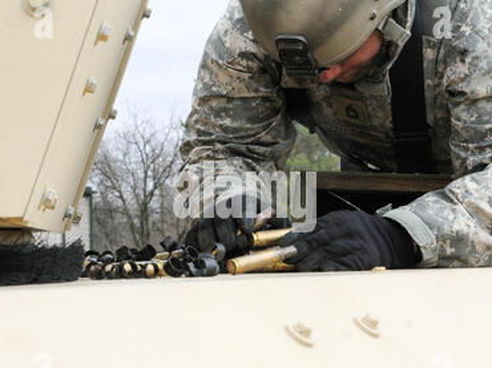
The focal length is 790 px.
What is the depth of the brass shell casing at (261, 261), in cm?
193.0
